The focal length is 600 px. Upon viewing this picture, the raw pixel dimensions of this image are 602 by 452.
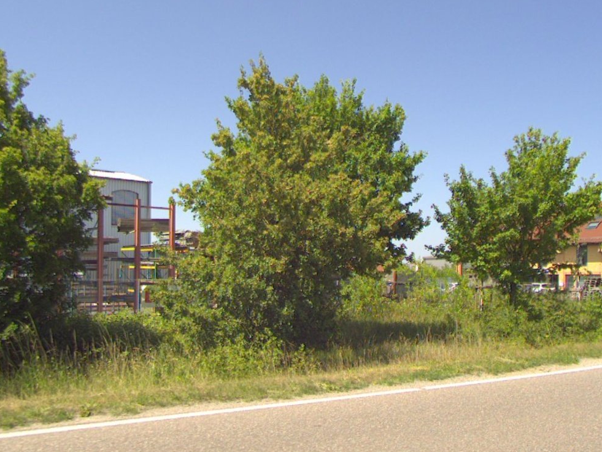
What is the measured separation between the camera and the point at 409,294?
3008 cm

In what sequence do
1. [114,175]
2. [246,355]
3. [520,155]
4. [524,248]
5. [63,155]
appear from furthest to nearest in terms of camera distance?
[114,175]
[524,248]
[520,155]
[63,155]
[246,355]

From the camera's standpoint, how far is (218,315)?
41.7ft

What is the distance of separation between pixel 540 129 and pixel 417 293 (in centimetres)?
1134

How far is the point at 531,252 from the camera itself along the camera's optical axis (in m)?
19.3

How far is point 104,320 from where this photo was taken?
15919mm

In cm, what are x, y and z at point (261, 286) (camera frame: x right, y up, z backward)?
(-80, -117, -1199)

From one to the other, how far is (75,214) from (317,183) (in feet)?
21.9

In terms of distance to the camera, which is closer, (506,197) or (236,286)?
(236,286)

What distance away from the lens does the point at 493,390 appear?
7390 millimetres

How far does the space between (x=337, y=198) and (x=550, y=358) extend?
462 cm

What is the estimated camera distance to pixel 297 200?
37.3 feet

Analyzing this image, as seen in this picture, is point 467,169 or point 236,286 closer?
point 236,286

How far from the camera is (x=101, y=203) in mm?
15441

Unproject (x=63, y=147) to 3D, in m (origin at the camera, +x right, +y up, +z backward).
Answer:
(-5.85, 1.86, -14.63)

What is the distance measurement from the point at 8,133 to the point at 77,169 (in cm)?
197

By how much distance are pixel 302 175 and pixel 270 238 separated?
4.78 feet

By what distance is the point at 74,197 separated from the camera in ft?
47.9

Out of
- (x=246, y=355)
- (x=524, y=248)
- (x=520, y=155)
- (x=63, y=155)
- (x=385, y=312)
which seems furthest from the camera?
(x=385, y=312)

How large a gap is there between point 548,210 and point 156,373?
1521 centimetres

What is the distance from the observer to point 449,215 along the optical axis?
21289 millimetres

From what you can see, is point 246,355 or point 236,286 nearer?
point 246,355

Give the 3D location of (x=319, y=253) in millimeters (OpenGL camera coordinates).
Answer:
(347, -531, -11942)
